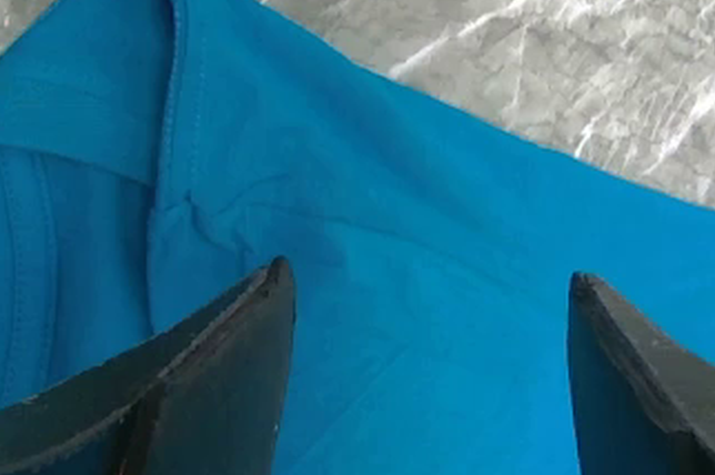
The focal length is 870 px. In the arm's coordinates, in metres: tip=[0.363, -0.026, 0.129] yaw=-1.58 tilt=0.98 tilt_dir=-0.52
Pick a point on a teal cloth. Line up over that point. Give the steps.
Teal cloth: pixel (167, 136)
Spot straight below the gripper: (211, 223)
Error right in the picture ≈ -0.012 m
Error up in the picture ≈ 0.024 m
Picture right, in the arm's axes = (cos(yaw), sin(yaw)) = (cos(-1.58), sin(-1.58)) = (-0.009, -1.000)
Picture up, in the arm's axes = (-sin(yaw), cos(yaw)) = (1.000, -0.009)
Move = error right × picture right + error up × picture up = -0.012 × (-0.009, -1.000) + 0.024 × (1.000, -0.009) = (0.024, 0.012) m
New position = tip + move = (0.363, -0.026) + (0.024, 0.012) = (0.387, -0.014) m
Distance to move = √(0.024² + 0.012²) = 0.027 m
Lined up to begin with (within 0.02 m)? 0.027 ≥ 0.02, so no
